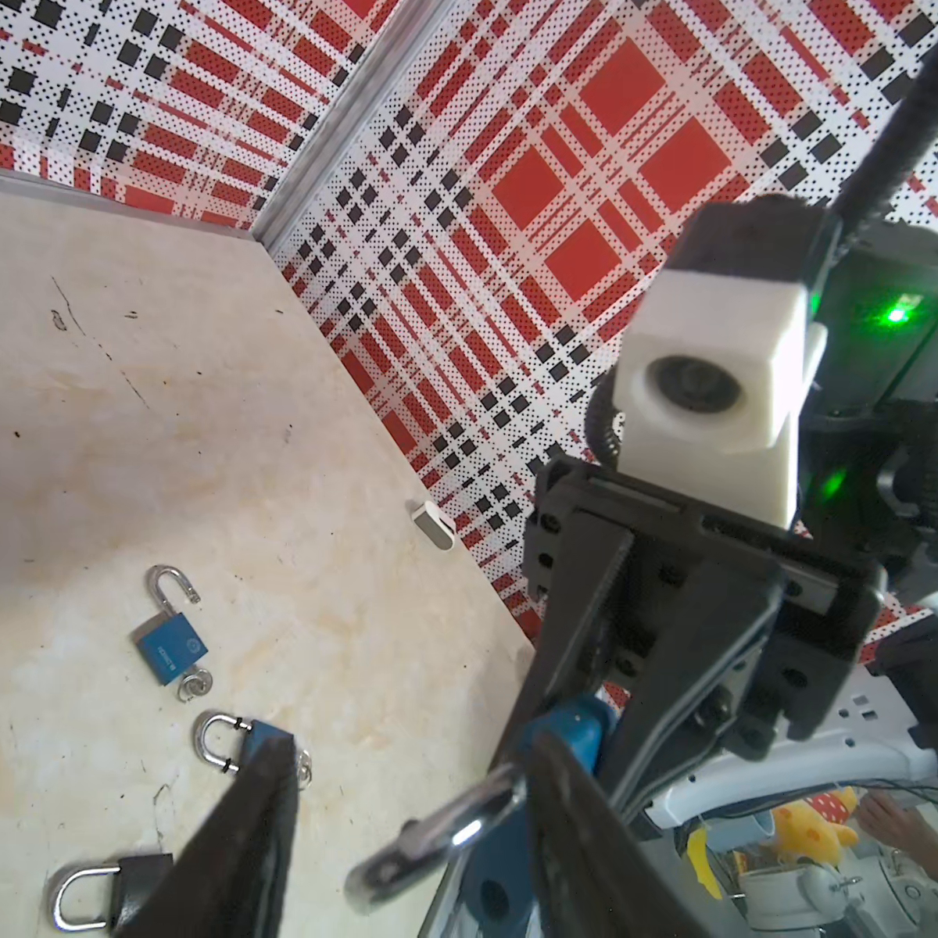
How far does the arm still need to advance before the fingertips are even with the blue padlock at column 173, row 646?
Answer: 21.7 cm
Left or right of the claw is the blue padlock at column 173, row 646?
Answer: Left
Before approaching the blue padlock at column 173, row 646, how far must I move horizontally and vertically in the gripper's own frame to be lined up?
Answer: Left by 16.3 cm; down by 18.5 cm
